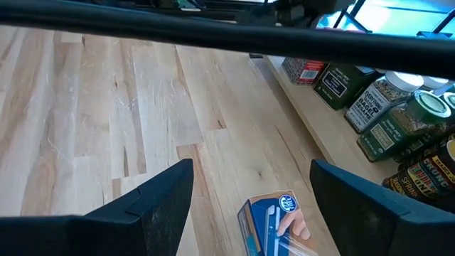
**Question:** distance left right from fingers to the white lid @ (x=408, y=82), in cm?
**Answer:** 21.7 centimetres to the right

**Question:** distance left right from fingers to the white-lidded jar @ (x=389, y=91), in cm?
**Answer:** 20.6 centimetres to the right

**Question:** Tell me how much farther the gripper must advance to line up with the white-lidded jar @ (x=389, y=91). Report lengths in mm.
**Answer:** 216 millimetres

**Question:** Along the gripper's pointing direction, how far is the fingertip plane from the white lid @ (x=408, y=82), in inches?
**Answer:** 7.9 inches

